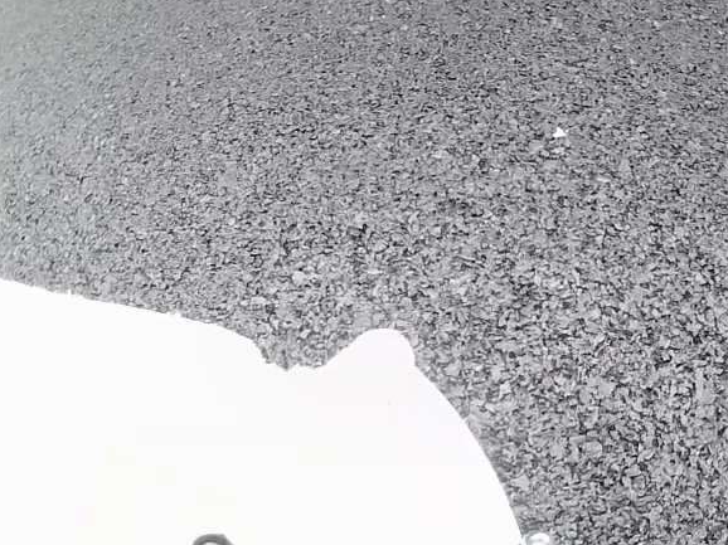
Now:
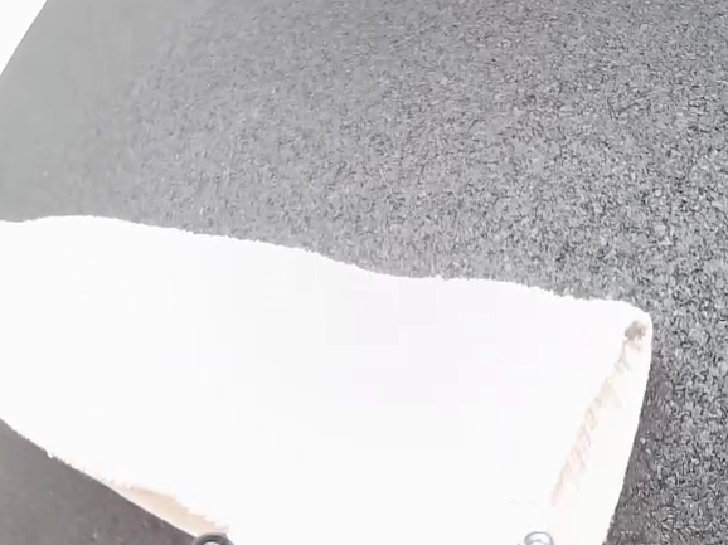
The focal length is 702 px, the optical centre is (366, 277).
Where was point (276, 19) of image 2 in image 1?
out of view
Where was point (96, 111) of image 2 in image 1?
out of view
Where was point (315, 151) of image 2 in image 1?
out of view
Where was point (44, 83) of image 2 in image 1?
out of view
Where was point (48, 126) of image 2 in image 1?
out of view
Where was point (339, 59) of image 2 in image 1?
out of view
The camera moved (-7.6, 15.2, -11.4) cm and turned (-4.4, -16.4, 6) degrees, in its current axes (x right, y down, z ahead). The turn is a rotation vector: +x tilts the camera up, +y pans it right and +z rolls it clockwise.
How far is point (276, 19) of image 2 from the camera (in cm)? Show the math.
Same point in image 1: out of view, so can't triangulate
Estimated depth ≈ 34.1 cm
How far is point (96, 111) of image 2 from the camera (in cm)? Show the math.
Same point in image 1: out of view, so can't triangulate
Estimated depth ≈ 42.7 cm
